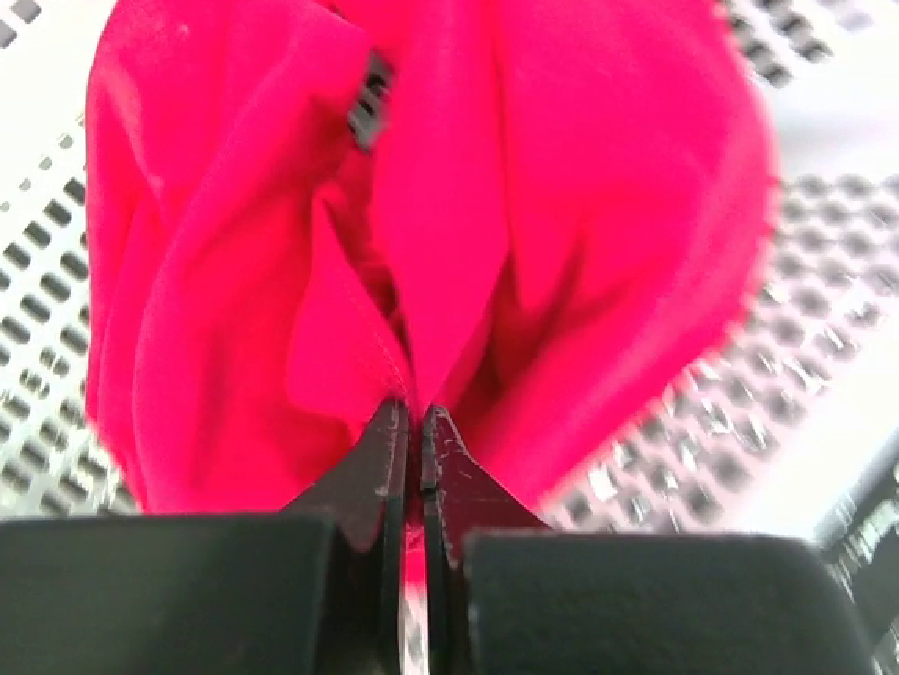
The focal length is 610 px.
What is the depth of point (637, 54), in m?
0.15
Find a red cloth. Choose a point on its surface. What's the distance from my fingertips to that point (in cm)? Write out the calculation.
Where the fingertips would meet: at (418, 424), depth ≈ 14.9 cm
Red cloth: at (546, 229), depth ≈ 15.7 cm
Ahead = object depth - fingertip depth = 15.7 - 14.9 = 0.8 cm
Right of the fingertips ≈ 3.3 cm
Down from the fingertips ≈ -4.9 cm
Distance = √(ahead² + right² + down²) = √(0.8² + 3.3² + (-4.9)²) = 6.0 cm
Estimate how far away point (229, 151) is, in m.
0.16
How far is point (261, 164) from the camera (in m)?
0.16
